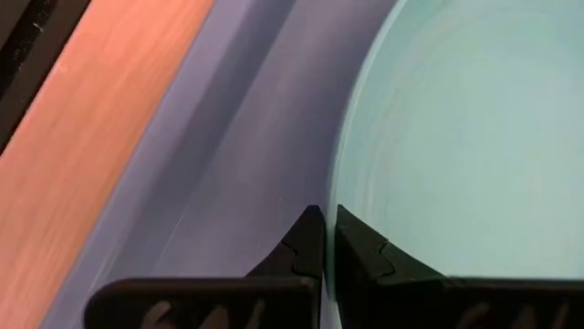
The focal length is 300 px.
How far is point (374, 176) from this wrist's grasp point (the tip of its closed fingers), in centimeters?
3.2

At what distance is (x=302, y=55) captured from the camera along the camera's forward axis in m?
0.115

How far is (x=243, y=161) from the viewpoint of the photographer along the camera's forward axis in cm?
11.4

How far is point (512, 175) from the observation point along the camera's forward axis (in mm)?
150

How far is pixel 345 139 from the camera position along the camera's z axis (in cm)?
12.1

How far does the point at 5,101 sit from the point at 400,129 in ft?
0.469

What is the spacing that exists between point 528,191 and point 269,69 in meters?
0.150

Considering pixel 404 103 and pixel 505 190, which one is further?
pixel 505 190

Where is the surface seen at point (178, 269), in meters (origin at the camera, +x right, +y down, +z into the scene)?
(-0.044, 0.040, 0.112)

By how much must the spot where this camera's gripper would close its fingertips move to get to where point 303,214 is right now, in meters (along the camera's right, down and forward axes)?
(-0.008, -0.003, -0.016)

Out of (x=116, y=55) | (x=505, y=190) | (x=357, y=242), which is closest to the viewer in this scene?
(x=357, y=242)

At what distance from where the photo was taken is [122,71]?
0.326 ft

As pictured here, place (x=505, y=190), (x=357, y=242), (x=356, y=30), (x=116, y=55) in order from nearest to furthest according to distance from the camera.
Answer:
(x=357, y=242), (x=116, y=55), (x=356, y=30), (x=505, y=190)

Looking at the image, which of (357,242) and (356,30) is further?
(356,30)

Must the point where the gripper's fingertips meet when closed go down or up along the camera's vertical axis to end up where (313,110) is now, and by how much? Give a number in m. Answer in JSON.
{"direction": "up", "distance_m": 0.041}

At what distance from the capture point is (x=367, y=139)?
0.124 meters

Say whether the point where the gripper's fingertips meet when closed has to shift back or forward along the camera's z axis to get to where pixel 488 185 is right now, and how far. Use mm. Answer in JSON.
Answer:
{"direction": "forward", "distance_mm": 37}

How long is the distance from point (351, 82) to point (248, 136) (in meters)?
0.049

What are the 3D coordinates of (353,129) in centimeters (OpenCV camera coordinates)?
(2.5, -1.5, 12.2)

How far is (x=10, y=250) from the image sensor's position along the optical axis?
0.312 feet

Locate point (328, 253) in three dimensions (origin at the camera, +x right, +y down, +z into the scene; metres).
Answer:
(0.010, 0.025, 0.085)

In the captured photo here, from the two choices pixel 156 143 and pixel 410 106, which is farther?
pixel 410 106

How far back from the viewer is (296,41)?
114mm

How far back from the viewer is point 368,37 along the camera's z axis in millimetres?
122

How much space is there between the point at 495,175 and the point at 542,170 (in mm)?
34

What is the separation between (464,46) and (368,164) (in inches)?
2.87

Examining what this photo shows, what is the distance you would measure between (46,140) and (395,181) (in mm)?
132
